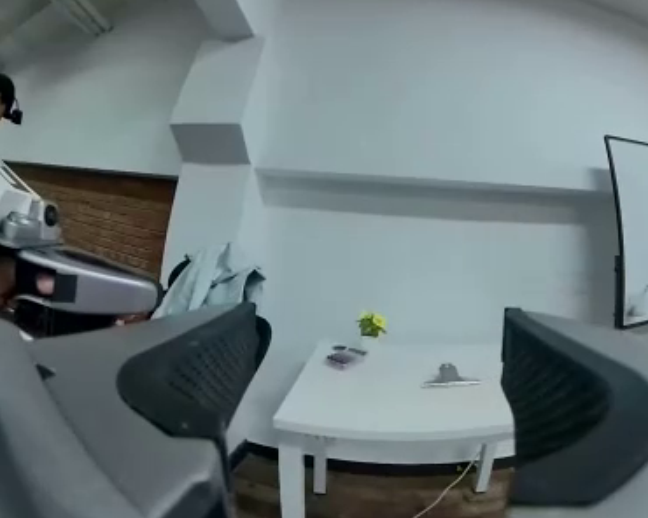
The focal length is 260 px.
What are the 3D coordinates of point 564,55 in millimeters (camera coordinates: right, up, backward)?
(1550, 1237, -907)

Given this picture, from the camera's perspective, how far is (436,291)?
1.219 metres

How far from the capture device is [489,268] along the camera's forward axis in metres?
1.173

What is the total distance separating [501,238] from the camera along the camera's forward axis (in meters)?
1.163

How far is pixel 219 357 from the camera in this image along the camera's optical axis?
0.263 ft

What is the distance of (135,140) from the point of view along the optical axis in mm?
1423

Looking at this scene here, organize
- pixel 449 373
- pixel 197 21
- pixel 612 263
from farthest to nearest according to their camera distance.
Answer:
1. pixel 197 21
2. pixel 612 263
3. pixel 449 373

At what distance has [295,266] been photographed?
134.6cm

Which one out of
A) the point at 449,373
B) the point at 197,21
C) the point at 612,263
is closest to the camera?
the point at 449,373

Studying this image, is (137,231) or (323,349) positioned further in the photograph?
(137,231)

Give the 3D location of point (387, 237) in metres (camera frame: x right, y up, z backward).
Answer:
(0.309, 0.100, -1.270)

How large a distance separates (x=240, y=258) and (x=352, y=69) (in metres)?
1.118

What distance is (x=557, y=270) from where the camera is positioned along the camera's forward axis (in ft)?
3.608

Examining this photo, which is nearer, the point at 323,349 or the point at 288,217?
the point at 323,349

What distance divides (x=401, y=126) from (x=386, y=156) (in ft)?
0.595

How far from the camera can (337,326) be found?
1.298 meters

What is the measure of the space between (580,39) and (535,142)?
116.7 cm

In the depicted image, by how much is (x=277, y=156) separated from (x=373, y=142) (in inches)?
18.57

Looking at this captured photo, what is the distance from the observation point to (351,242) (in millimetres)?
1301

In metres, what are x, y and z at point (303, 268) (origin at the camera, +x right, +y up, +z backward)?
(-0.098, -0.048, -1.336)

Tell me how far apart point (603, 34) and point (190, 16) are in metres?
3.358

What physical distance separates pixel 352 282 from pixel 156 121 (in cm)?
149.5
